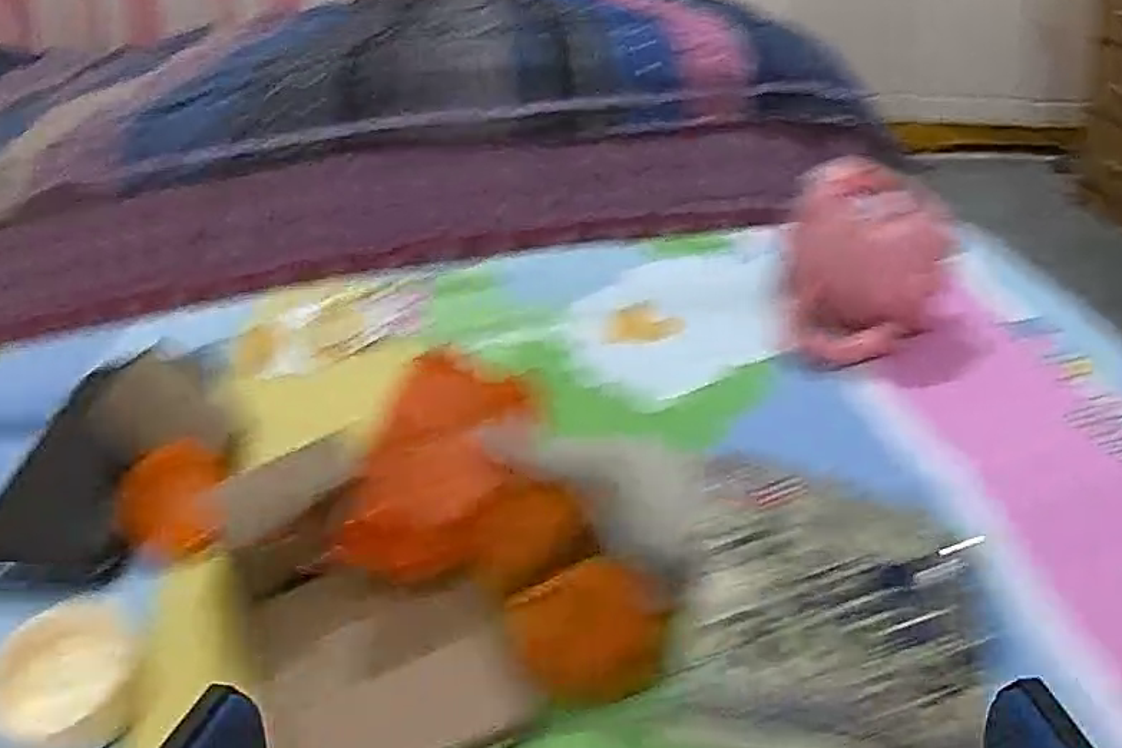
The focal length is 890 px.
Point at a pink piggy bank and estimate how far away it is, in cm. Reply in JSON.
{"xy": [870, 242], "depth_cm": 38.4}
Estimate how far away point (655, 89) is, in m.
1.059
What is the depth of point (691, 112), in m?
1.068
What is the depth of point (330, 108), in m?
1.050
